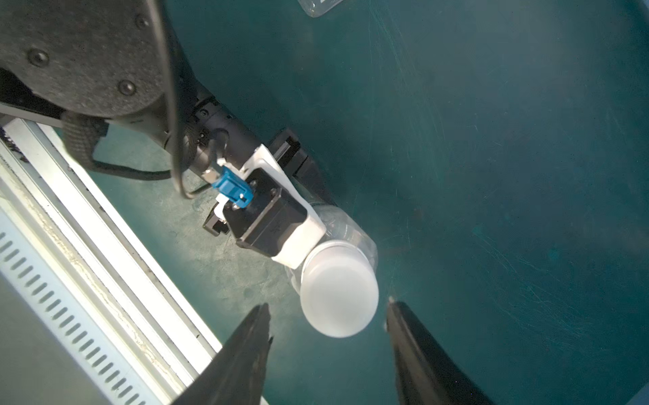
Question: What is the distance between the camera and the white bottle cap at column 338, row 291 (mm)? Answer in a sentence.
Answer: In this image, the depth of the white bottle cap at column 338, row 291 is roughly 117 millimetres.

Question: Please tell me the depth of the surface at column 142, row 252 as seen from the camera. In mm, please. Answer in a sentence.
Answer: The surface at column 142, row 252 has a depth from the camera of 262 millimetres.

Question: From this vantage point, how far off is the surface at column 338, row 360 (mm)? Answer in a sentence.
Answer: Along the camera's viewing axis, the surface at column 338, row 360 is 288 millimetres out.

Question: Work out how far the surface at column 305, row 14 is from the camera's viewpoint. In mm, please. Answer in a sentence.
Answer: In camera coordinates, the surface at column 305, row 14 has a depth of 277 millimetres.

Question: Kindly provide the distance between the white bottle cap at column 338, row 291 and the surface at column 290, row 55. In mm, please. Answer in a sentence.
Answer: The vector from the white bottle cap at column 338, row 291 to the surface at column 290, row 55 has a length of 260 millimetres.

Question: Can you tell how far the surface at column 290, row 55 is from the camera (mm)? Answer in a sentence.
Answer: From where the picture was taken, the surface at column 290, row 55 is about 276 millimetres away.

